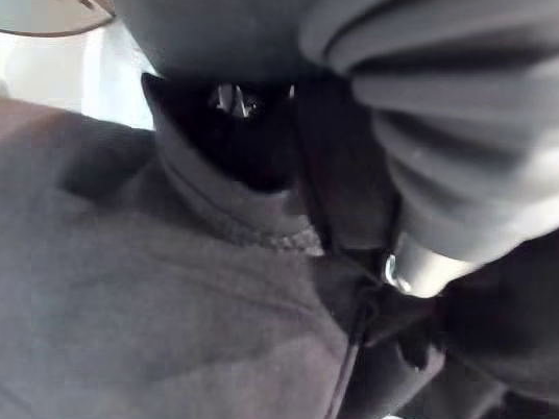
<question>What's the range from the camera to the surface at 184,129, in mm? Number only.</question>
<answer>96</answer>
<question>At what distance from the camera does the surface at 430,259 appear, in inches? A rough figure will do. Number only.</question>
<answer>3</answer>
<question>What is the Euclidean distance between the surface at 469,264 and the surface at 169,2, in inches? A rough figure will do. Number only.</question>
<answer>3</answer>
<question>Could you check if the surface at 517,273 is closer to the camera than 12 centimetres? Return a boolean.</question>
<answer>True</answer>
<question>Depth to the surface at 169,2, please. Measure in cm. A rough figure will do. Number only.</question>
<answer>7</answer>
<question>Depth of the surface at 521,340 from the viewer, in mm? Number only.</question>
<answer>73</answer>
